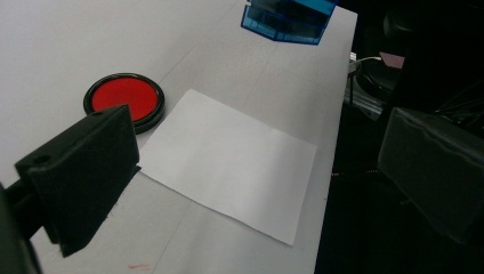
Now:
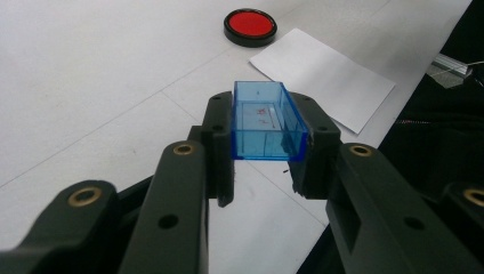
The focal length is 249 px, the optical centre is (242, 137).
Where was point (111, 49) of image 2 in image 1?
out of view
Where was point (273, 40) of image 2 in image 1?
[162, 116]
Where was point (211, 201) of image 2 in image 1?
out of view
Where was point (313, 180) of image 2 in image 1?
on the gripper
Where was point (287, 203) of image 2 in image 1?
out of view
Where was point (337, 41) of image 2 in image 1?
[243, 98]
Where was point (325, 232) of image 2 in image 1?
out of view
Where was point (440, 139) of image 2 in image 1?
[370, 204]
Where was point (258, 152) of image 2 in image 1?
moved
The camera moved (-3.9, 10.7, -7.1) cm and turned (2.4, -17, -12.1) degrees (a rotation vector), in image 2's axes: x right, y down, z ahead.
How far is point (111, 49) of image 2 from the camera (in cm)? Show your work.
Match in image 1: out of view, so can't triangulate
Depth by eye ≈ 28.2 cm
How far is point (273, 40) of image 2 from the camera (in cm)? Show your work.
Match in image 1: (162, 116)
Lens distortion: small
Corrected for the turn = (162, 116) rotated by (-2.4, 17, 12.1) degrees = (243, 119)
Parallax in y = 119 - 40 = 79 px
Pixels from centre = 119 - 137 = -18 px
Depth = (focal length × move down - pixels from centre × move ahead) / parallax = (249 × 10.7 - (-18) × (-7.1)) / 79 = (2664.3 - 127.8) / 79 = 2536.5 / 79 = 32.1 cm
